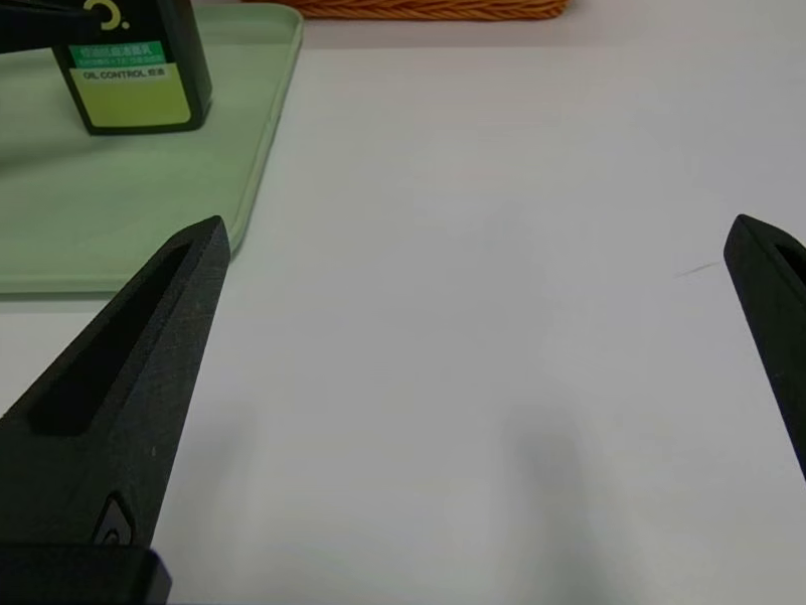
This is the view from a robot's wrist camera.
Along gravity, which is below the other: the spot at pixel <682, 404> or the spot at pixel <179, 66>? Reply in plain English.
Of the spot at pixel <682, 404> and the spot at pixel <179, 66>, the spot at pixel <682, 404> is lower.

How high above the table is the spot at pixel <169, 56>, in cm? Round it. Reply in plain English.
Measured up from the table, the spot at pixel <169, 56> is at 5 cm.

